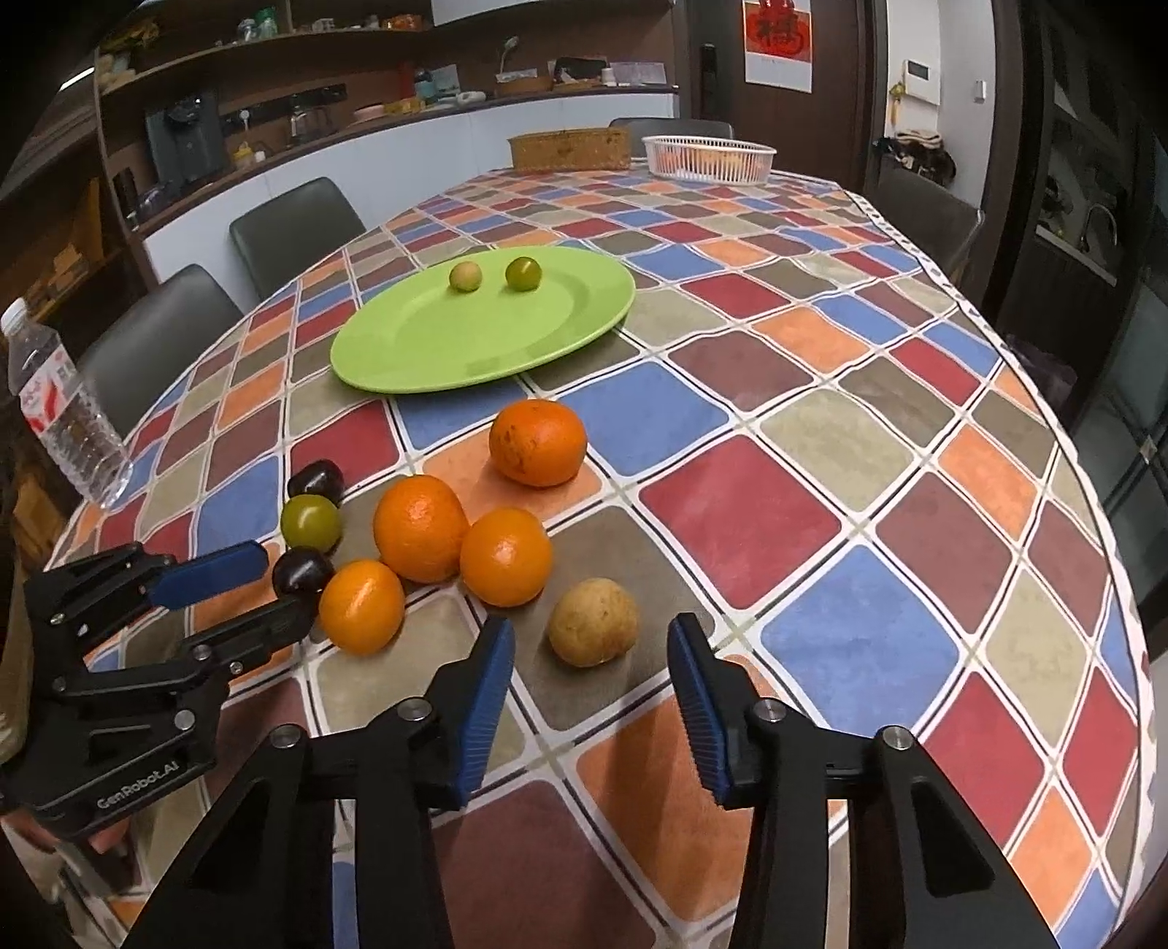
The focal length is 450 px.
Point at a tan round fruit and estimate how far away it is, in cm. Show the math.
Location: (593, 620)
Edges: (549, 644), (634, 601)
Apparent span = √((634 - 549)² + (644 - 601)²) = 95 px
Real span ≈ 2.9 cm
Distance = focal length × real span / apparent span = 450 × 2.9 / 95 = 13.7 cm
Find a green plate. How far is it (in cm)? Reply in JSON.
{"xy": [420, 337], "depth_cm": 29.0}
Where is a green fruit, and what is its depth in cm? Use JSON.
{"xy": [310, 518], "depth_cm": 16.6}
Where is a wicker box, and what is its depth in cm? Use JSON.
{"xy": [577, 150], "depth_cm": 72.7}
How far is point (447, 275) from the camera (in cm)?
34.3
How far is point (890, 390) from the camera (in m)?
0.228
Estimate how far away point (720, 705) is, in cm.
7.8
